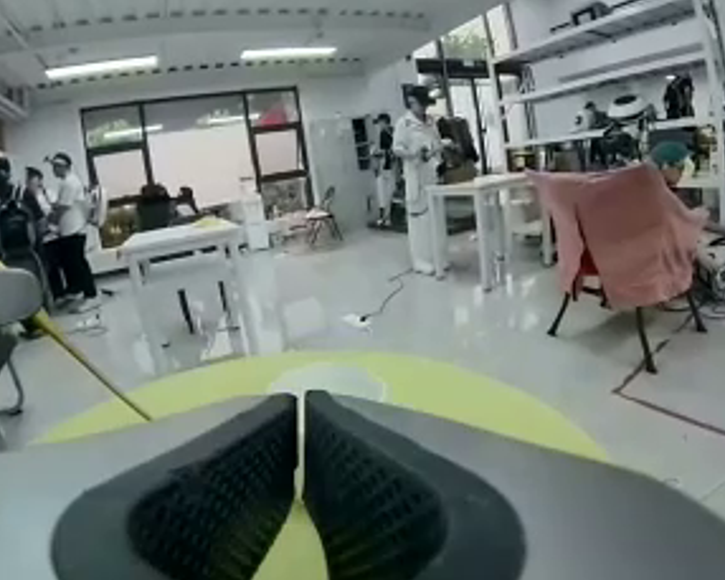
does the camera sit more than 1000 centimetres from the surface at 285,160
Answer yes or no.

no

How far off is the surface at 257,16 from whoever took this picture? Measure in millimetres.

3613 millimetres or so.

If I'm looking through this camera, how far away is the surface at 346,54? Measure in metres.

4.720 metres from the camera.

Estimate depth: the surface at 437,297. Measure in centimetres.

294.8 centimetres from the camera.

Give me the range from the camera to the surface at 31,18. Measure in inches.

It's about 90.2 inches away.

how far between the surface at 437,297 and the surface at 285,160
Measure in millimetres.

Close to 3181 millimetres.

